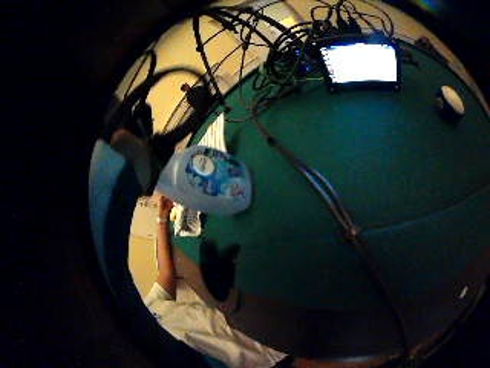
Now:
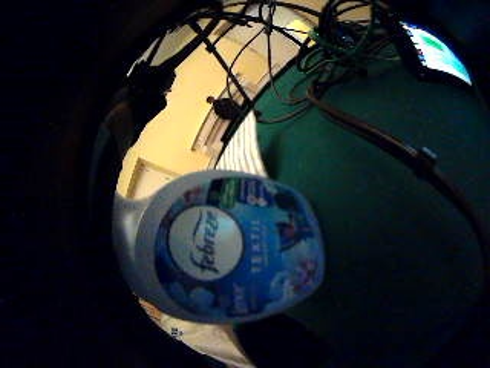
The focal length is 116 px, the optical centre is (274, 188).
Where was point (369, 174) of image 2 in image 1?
[274, 151]
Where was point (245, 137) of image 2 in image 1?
[216, 132]
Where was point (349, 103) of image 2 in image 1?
[279, 114]
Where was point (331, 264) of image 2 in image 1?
[255, 194]
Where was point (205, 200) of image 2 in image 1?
[203, 153]
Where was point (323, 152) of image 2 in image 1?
[259, 143]
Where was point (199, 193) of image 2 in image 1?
[201, 152]
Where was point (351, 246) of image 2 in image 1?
[263, 183]
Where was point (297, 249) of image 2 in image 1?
[236, 179]
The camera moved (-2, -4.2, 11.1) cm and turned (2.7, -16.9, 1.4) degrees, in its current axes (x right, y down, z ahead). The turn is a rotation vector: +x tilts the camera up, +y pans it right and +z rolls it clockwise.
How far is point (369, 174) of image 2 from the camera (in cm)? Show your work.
In image 1: (274, 151)
Lens distortion: too large to triangulate
Depth: about 7.3 cm
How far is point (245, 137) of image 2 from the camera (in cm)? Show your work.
In image 1: (216, 132)
Lens distortion: too large to triangulate
Depth: about 17.9 cm
